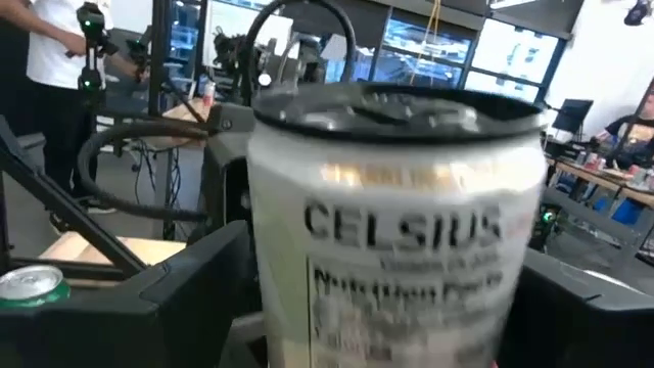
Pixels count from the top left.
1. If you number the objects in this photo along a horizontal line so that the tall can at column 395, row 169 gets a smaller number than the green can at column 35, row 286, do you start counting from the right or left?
right
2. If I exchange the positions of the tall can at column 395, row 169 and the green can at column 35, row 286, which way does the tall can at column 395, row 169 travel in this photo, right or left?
left
